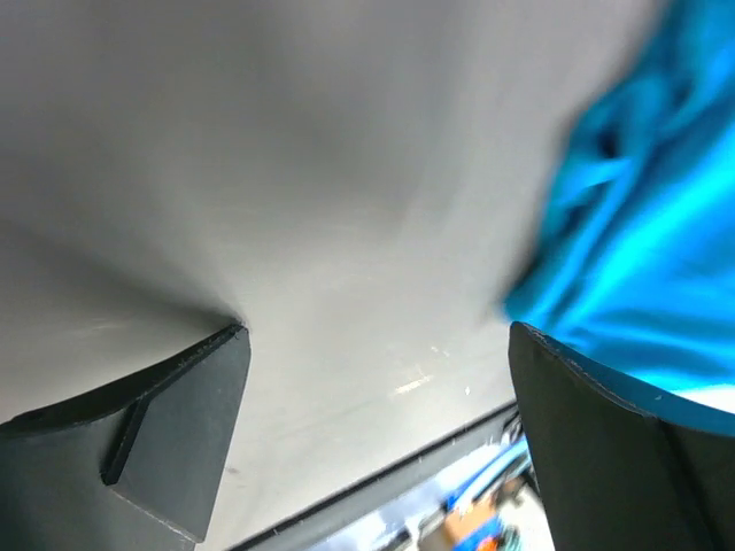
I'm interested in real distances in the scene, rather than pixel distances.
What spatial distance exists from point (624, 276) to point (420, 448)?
1.034 feet

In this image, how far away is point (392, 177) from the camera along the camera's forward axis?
0.443 feet

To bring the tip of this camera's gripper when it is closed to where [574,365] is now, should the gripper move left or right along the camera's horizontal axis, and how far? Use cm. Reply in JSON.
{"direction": "right", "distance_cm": 4.6}

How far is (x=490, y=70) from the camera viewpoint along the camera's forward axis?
0.407ft

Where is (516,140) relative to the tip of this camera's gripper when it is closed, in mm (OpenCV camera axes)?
(49, -66, 6)

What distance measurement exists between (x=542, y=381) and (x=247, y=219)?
8.8cm

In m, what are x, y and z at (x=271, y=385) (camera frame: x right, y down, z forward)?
(-0.043, 0.046, 0.191)

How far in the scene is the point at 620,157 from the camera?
177 millimetres

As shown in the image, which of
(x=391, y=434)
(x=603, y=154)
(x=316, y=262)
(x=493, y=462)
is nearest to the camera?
(x=316, y=262)

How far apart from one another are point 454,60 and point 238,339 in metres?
0.100

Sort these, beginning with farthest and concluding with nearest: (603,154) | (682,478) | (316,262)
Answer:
(603,154) > (316,262) > (682,478)

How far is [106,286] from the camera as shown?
10.9 centimetres

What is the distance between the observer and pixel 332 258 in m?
0.149

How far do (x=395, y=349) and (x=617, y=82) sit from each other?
15.2 cm

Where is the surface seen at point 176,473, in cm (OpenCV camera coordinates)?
(-4.3, 4.3, 9.7)

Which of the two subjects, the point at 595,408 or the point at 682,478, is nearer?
the point at 682,478

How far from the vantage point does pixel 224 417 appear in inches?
4.93

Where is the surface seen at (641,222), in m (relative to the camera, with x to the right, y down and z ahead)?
(0.119, -0.024, 0.197)

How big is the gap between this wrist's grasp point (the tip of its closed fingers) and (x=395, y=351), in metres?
0.090

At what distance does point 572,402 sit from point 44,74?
4.65 inches

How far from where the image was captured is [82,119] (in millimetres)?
80

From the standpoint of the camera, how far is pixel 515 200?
0.186 m

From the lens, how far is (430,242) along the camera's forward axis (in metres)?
0.174

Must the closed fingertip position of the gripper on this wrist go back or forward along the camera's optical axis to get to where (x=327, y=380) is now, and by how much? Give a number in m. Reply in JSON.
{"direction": "forward", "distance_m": 0.069}

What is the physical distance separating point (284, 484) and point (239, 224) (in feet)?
0.813

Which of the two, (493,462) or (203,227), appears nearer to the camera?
(203,227)

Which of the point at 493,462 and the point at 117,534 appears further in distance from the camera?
the point at 493,462
